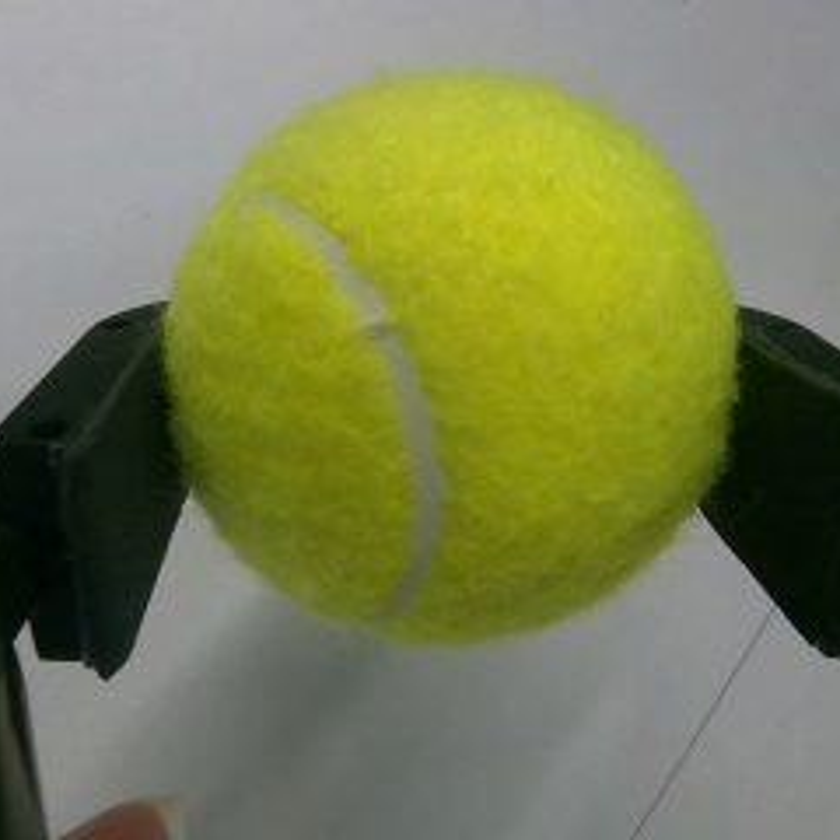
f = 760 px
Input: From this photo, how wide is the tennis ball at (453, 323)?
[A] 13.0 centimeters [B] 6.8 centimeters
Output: [B] 6.8 centimeters
